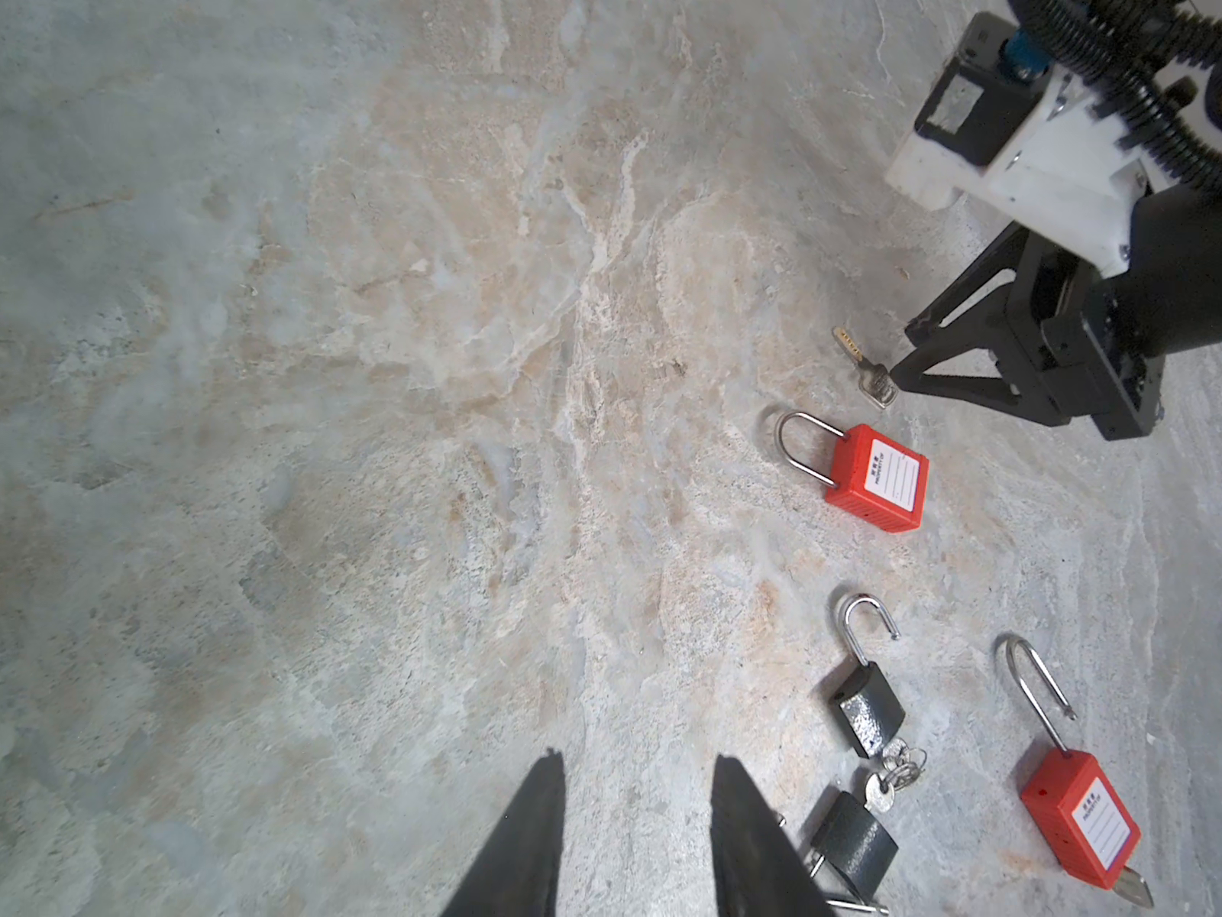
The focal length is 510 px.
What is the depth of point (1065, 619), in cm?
30.9
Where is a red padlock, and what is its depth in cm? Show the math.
Location: (1078, 810)
Edge pixels: (1024, 802), (1097, 762)
Span in pixels = √((1097 − 1024)² + (802 − 762)²) = 83 px
True span ≈ 4.4 cm
Distance from the camera = focal length × true span ÷ span in pixels = 510 × 4.4 ÷ 83 = 27.0 cm
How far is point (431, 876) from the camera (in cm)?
18.8
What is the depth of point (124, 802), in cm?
16.7
